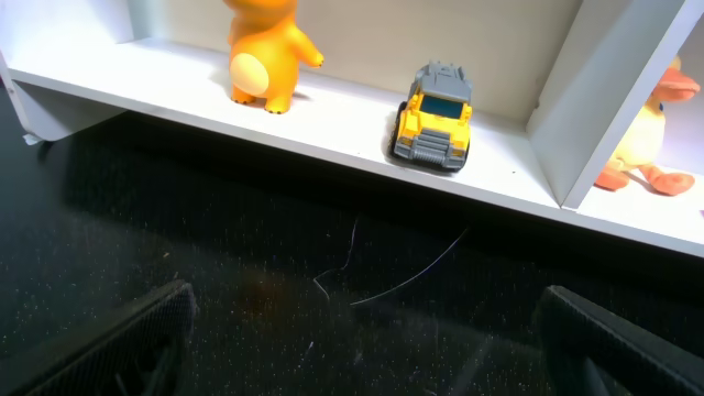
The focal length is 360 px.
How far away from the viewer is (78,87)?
341mm

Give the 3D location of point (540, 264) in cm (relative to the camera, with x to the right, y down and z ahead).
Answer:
(20.1, 6.7, 36.3)

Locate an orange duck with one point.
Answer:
(263, 55)

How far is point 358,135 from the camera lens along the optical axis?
33.3 centimetres

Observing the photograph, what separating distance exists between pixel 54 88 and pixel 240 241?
0.794ft

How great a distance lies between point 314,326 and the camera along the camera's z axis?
26.6 cm

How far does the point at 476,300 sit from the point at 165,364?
27.8 centimetres

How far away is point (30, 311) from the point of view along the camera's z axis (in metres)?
0.241

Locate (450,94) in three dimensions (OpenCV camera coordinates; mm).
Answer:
(80, -79, 269)

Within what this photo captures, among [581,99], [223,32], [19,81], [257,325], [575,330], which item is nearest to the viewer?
[575,330]

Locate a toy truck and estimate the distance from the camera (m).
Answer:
[435, 114], 0.277 m

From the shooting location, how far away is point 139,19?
487mm

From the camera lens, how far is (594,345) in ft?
0.245

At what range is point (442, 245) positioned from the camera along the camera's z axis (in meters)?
0.366

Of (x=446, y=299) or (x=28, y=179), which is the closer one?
(x=446, y=299)

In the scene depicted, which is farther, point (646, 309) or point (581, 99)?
point (646, 309)

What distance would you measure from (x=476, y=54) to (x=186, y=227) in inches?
14.45

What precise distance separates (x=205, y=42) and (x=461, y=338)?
0.485 metres

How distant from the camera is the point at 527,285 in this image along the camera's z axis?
0.335m
